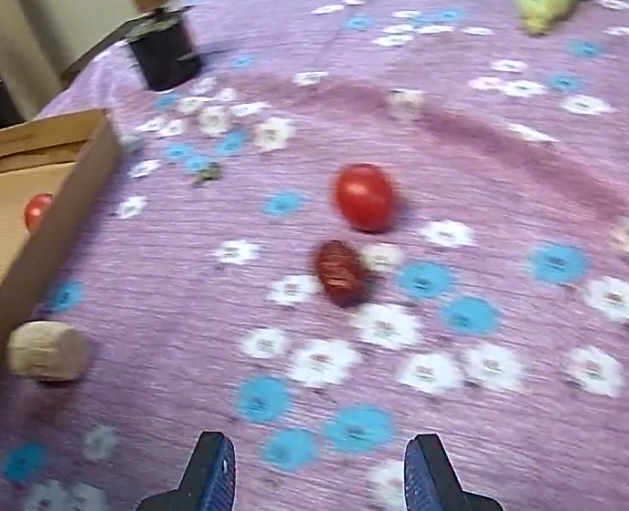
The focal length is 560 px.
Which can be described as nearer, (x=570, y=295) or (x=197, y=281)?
(x=570, y=295)

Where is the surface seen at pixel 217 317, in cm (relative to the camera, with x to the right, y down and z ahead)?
(-4.4, 2.8, 24.9)

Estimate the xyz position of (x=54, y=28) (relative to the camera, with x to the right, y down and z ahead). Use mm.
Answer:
(-1017, -914, 1919)

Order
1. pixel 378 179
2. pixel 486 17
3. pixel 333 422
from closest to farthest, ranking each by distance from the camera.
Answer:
1. pixel 333 422
2. pixel 378 179
3. pixel 486 17

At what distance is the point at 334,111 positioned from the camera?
34.4 cm

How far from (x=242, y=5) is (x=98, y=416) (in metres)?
0.495

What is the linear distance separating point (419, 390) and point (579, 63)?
0.871 ft

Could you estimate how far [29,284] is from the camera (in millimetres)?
279

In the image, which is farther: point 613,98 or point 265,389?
point 613,98

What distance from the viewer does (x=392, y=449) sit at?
0.599 ft

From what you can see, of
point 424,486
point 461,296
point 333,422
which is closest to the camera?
point 424,486

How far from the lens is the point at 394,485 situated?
6.83 inches

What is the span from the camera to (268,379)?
217mm

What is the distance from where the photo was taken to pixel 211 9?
1.935 ft

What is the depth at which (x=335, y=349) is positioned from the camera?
22.0 cm

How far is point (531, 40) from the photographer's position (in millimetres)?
368

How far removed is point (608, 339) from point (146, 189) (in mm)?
278

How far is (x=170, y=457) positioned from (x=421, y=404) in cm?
9.7

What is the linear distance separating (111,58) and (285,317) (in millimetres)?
412

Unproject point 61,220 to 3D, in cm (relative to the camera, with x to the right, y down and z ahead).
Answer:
(-15.0, -2.3, 31.0)

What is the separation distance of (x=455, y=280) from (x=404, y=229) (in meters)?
0.039

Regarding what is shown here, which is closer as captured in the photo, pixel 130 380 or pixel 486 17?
pixel 130 380

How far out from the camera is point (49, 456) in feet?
0.699
